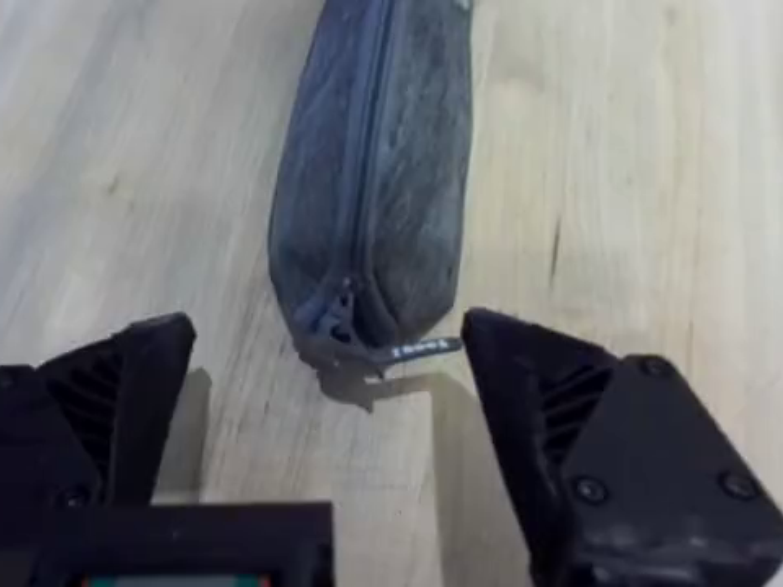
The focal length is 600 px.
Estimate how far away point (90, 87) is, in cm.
30.0
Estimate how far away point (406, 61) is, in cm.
20.9
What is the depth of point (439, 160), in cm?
22.2
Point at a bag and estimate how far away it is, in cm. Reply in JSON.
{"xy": [369, 201], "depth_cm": 19.8}
